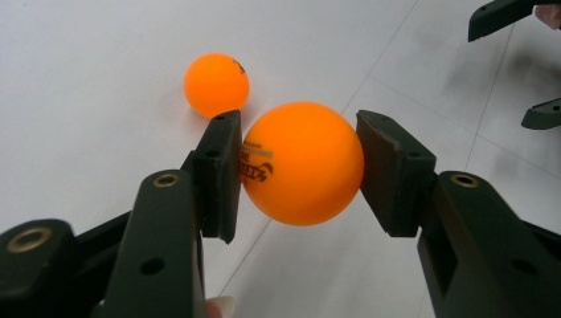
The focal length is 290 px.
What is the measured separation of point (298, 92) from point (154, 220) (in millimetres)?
167

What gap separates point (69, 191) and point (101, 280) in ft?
0.388

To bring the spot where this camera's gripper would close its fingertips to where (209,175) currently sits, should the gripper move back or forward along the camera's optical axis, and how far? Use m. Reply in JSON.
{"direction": "back", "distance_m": 0.028}

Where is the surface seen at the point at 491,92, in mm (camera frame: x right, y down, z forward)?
(177, -56, 238)

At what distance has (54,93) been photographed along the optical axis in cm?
18.7

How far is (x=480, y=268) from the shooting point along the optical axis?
0.176 feet

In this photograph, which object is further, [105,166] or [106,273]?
[105,166]

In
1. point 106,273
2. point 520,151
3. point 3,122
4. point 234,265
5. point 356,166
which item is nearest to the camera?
point 106,273

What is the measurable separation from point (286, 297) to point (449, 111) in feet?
0.602

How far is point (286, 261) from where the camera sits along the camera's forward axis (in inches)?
6.06

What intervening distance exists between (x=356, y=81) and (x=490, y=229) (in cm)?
18.2

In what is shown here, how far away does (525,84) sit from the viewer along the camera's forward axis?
248 millimetres

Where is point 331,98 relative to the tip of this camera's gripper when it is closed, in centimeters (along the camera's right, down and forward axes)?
(3.3, -4.0, 10.5)

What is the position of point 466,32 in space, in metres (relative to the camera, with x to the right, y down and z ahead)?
(0.180, -0.122, 0.275)

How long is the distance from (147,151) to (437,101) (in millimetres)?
215

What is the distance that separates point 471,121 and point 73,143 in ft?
0.910

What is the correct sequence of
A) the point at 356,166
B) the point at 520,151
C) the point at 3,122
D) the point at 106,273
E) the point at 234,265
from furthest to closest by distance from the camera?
the point at 520,151
the point at 3,122
the point at 234,265
the point at 356,166
the point at 106,273

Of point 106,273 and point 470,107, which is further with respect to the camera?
point 470,107

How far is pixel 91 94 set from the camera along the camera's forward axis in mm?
190

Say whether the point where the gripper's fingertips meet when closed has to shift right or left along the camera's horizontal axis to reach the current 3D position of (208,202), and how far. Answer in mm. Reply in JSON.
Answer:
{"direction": "left", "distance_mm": 25}

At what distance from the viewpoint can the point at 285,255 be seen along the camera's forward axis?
15.5 centimetres

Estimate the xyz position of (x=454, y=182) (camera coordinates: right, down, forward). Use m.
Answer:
(0.046, 0.006, 0.075)

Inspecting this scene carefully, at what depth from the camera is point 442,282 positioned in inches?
2.78

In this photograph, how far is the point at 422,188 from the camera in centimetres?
8.2

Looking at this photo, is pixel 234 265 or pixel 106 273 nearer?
pixel 106 273

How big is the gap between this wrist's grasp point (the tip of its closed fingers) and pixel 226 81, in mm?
78

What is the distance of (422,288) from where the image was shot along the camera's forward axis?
156 mm
